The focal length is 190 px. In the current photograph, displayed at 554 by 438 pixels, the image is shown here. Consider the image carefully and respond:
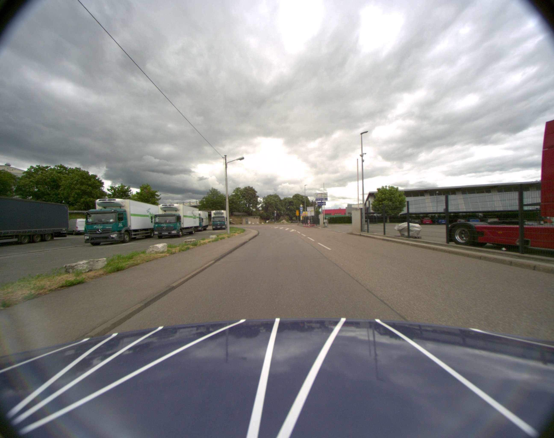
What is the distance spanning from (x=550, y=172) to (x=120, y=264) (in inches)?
536

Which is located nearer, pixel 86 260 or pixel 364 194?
pixel 86 260

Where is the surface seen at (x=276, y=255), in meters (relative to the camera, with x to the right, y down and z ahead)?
(-0.08, 1.60, 9.21)

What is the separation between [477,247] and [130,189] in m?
71.3

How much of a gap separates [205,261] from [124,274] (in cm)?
266

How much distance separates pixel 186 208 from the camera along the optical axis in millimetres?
23002

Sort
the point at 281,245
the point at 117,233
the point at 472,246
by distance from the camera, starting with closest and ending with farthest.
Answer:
the point at 472,246 < the point at 281,245 < the point at 117,233

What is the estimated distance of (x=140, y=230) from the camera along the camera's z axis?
2014 centimetres

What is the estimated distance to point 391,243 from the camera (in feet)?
37.4

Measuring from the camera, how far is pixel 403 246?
10.1 m

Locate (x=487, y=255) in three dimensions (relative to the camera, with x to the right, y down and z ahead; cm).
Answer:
(708, 115, 658)

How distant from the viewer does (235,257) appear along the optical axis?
9.36 metres

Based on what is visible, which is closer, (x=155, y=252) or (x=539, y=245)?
(x=539, y=245)

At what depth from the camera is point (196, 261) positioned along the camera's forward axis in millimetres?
7889

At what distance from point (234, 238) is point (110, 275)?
12.4 metres

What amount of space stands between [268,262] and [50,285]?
6131mm

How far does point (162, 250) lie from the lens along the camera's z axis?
29.6 feet

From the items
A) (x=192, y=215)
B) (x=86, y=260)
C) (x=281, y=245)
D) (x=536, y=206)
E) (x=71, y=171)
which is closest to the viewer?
(x=536, y=206)

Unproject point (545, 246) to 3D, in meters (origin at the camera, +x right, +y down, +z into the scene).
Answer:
(7.56, 0.70, 5.49)

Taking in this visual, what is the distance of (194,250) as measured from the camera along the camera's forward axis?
35.3 ft

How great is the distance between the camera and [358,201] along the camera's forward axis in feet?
60.6

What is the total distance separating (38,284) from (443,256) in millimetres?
12657

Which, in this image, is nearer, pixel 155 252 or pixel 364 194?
pixel 155 252
